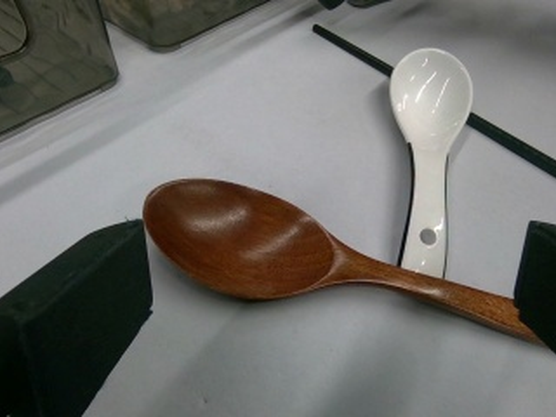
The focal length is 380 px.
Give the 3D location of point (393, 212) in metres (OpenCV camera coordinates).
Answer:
(0.049, 0.002, 0.158)

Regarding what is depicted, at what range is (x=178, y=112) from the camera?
0.611ft

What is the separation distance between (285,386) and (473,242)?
0.313ft

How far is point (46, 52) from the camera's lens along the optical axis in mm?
160

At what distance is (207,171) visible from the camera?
164 millimetres

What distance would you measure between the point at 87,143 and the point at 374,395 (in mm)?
152

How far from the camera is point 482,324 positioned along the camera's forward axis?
5.10 inches

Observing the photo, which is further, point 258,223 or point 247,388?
point 258,223

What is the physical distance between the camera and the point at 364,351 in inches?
4.80

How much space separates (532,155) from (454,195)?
2.26 inches

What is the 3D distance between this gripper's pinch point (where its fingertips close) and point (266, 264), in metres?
0.029

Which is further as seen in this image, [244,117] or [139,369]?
[244,117]

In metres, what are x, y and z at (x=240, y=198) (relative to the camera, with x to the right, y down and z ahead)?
(-0.013, -0.004, 0.140)

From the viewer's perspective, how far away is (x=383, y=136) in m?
0.187

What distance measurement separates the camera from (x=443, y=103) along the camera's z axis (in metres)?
0.186

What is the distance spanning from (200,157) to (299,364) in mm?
97

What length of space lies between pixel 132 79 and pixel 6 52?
58 mm

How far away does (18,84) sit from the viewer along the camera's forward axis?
158 millimetres

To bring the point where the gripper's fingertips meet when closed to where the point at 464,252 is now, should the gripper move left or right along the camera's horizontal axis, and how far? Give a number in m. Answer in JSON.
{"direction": "right", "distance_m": 0.059}

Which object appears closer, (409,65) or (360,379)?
(360,379)

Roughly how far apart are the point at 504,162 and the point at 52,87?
0.704 feet

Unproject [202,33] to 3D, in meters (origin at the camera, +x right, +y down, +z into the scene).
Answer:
(-0.044, -0.104, 0.226)

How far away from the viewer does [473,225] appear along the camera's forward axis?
0.157 m

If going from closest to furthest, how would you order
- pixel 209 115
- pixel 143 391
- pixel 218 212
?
pixel 143 391 → pixel 218 212 → pixel 209 115

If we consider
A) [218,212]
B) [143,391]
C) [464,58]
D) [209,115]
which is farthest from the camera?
[464,58]

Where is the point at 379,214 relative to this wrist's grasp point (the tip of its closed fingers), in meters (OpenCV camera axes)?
(0.027, -0.005, 0.044)

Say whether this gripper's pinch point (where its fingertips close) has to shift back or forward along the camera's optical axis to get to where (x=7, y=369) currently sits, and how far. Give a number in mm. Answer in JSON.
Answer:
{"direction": "back", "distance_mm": 56}
